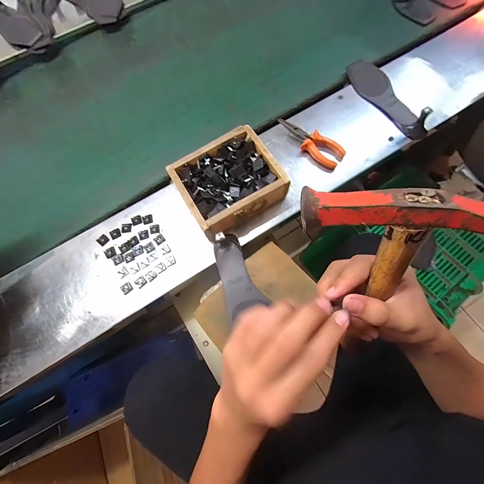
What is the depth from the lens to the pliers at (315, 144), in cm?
48.6
